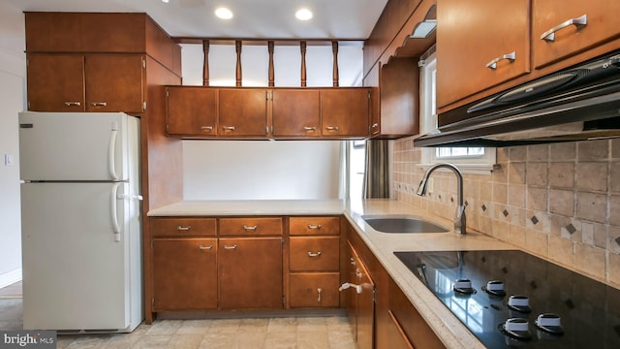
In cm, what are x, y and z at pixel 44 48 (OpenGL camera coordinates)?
(-197, 93, -237)

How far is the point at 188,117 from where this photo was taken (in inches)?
107

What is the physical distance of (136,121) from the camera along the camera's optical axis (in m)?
2.43

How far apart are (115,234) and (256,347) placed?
50.2 inches

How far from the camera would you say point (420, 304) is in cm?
88

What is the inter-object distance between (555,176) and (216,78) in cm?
398

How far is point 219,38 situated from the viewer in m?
2.86

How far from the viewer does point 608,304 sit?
84cm

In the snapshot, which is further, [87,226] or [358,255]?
[87,226]

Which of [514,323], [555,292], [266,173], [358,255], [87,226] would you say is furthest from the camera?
[266,173]

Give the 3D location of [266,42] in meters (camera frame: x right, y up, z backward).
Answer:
(-0.39, 1.20, -2.90)

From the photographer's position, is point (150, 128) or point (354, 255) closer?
point (354, 255)

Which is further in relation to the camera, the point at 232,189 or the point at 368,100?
the point at 232,189

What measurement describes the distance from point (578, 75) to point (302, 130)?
7.45ft

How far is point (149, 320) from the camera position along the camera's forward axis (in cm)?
252

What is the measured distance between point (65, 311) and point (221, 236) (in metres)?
1.18

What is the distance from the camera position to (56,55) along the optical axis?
238 cm

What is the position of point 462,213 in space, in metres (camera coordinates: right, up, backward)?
(0.79, -0.20, -1.65)

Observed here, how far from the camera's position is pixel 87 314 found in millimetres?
2293

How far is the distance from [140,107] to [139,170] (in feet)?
1.58

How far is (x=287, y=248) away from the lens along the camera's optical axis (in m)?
2.57

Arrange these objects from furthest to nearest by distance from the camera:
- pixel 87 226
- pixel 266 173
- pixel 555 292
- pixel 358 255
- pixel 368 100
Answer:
pixel 266 173 > pixel 368 100 > pixel 87 226 > pixel 358 255 > pixel 555 292

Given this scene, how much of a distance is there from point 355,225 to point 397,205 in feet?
2.87
